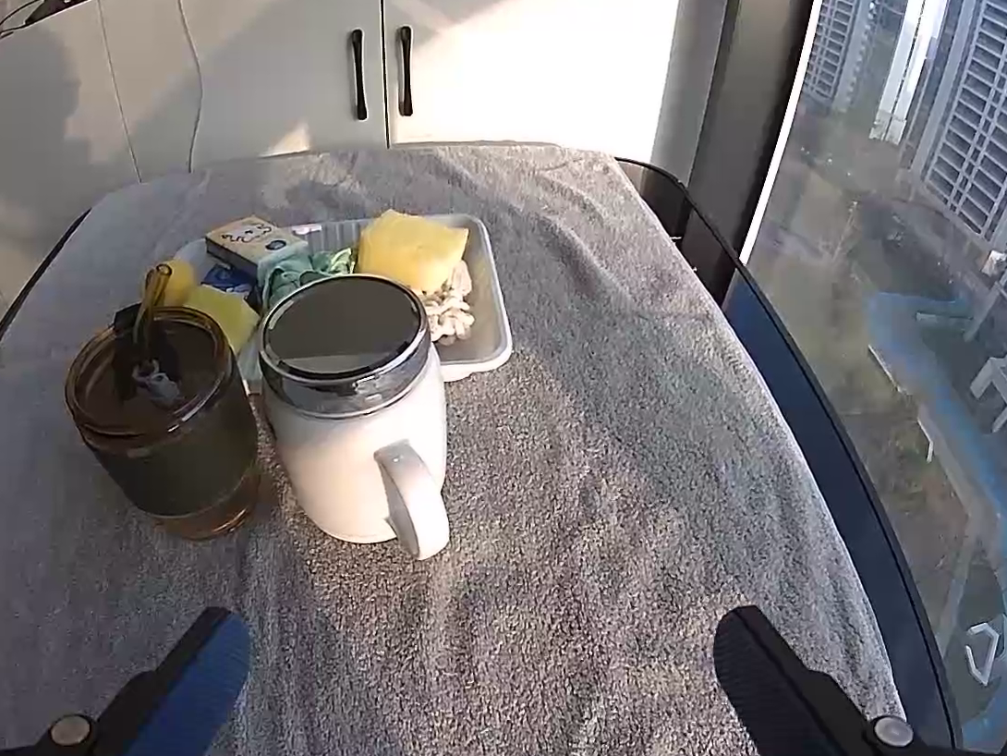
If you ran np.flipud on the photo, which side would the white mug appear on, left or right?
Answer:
Left.
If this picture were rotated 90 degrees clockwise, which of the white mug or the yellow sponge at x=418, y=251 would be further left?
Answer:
The white mug.
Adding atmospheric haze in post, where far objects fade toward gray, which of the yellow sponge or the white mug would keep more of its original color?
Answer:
The white mug.
